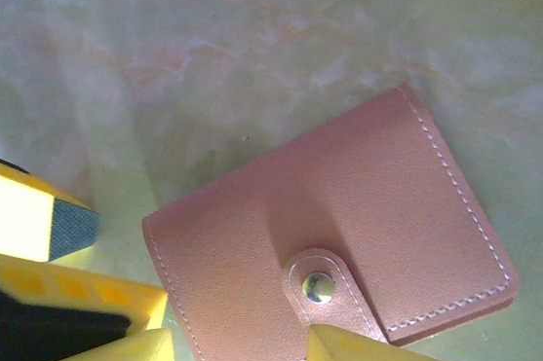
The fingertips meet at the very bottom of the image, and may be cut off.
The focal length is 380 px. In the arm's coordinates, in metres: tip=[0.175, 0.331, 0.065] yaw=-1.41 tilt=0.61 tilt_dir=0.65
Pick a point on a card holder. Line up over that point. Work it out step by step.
Card holder: at (329, 253)
Going straight down, the gripper lands at: (273, 314)
Error right in the image ≈ 0.019 m
Error up in the image ≈ 0.020 m
Image right, in the arm's axes = (cos(yaw), sin(yaw)) = (cos(-1.41), sin(-1.41)) = (0.160, -0.987)
Image up, in the arm's axes = (-sin(yaw), cos(yaw)) = (0.987, 0.160)
Move = error right × image right + error up × image up = 0.019 × (0.160, -0.987) + 0.020 × (0.987, 0.160) = (0.023, -0.016) m
Target = tip + move = (0.175, 0.331) + (0.023, -0.016) = (0.198, 0.315) m
Distance to move = √(0.023² + (-0.016)²) = 0.028 m
Already lined up (within 0.02 m)? 0.028 ≥ 0.02, so no
